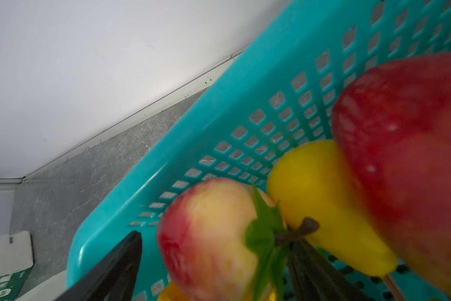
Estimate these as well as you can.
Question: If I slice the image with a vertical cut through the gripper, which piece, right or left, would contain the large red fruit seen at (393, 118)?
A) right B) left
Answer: A

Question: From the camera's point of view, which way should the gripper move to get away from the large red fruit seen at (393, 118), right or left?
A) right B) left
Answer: B

